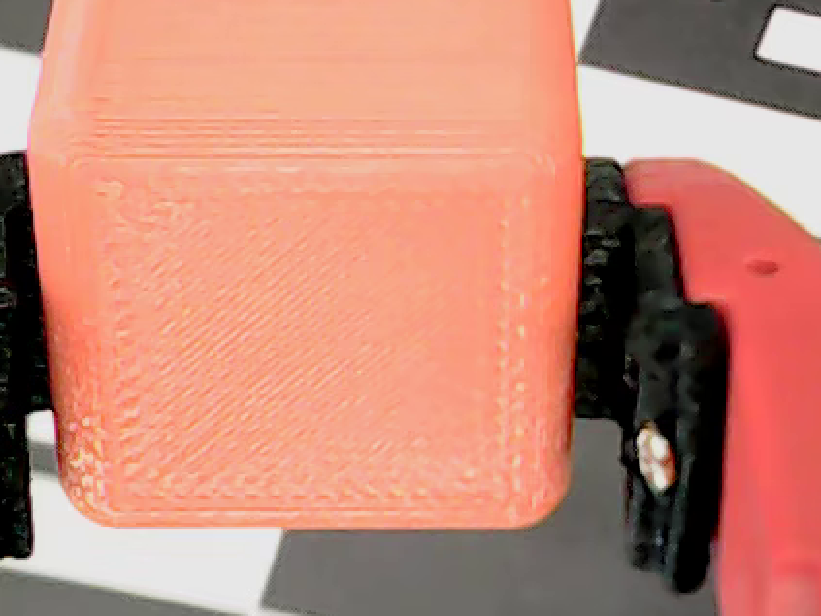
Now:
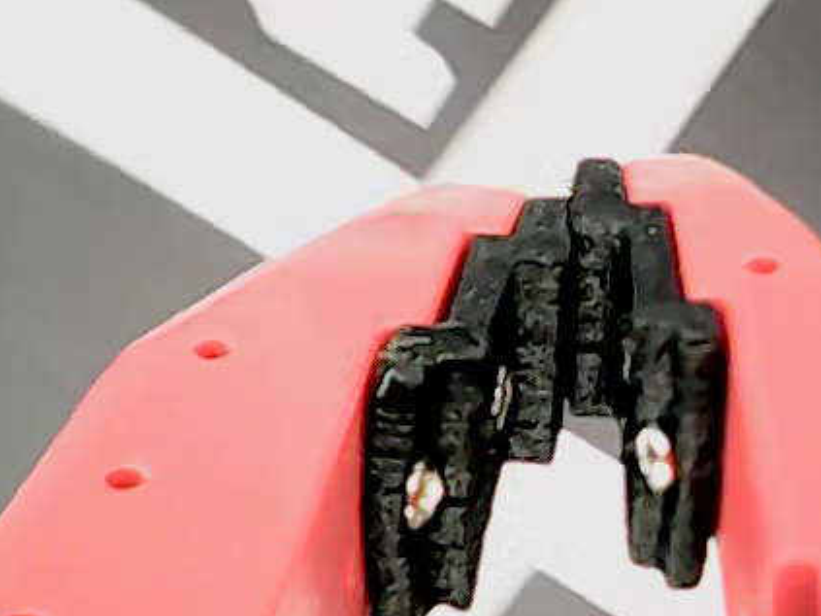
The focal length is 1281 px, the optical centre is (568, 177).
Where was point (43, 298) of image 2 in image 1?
out of view
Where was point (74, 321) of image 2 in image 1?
out of view
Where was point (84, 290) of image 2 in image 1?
out of view
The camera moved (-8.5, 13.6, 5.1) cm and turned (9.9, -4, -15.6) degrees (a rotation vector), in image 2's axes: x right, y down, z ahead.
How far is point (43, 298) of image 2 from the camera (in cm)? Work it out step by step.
In image 1: out of view, so can't triangulate
Estimated depth ≈ 25.0 cm
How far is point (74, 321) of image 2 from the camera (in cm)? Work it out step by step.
In image 1: out of view, so can't triangulate
Estimated depth ≈ 25.1 cm
